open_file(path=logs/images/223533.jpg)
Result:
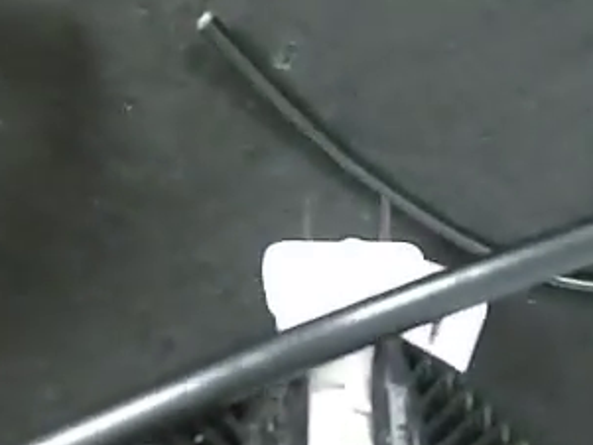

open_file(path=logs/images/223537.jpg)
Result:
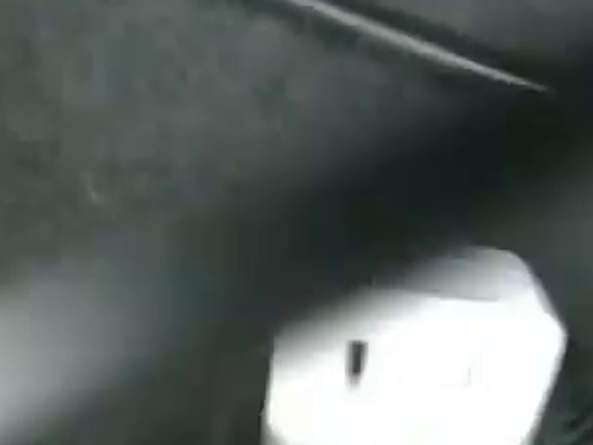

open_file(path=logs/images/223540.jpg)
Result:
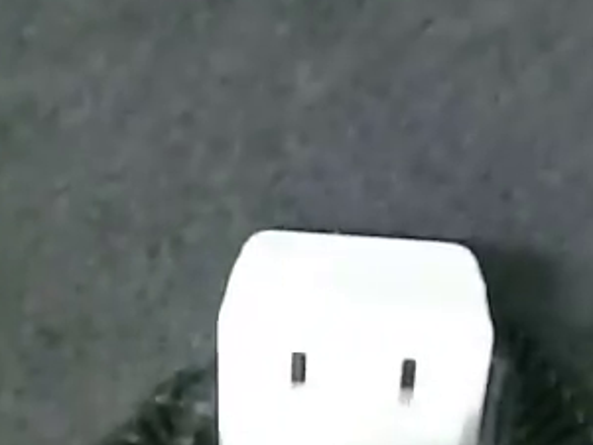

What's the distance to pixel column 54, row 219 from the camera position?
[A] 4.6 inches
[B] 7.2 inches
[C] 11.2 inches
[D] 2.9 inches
[A] 4.6 inches
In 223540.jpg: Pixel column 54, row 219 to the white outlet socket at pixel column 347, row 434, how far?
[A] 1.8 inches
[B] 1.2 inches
[A] 1.8 inches
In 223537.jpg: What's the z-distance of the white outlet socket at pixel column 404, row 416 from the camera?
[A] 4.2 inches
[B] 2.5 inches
[A] 4.2 inches
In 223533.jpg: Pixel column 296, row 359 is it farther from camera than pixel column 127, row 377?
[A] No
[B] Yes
[A] No
